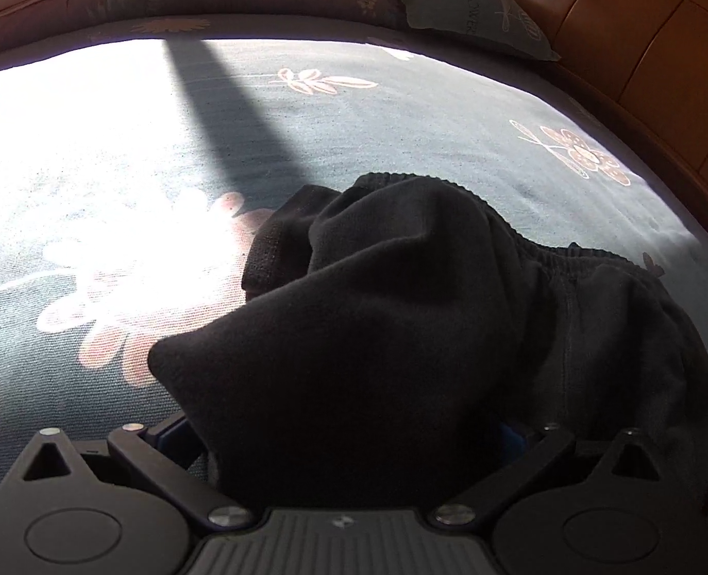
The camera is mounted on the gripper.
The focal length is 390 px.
Q: How much distance separates the camera from the spot at (45, 118)? Roughly is fine.
A: Around 250mm
Q: Which one's nearer, the spot at (108, 329) or the spot at (384, 303)?
A: The spot at (384, 303)
Q: What depth does the camera see the spot at (528, 294) at? Roughly is fine.
A: Around 140mm
Q: How far is the spot at (281, 225) from me, looking through this camera? Roughly is fine.
A: Around 164mm
Q: Report the depth value at the spot at (315, 201). Roughly is fine.
A: Around 183mm
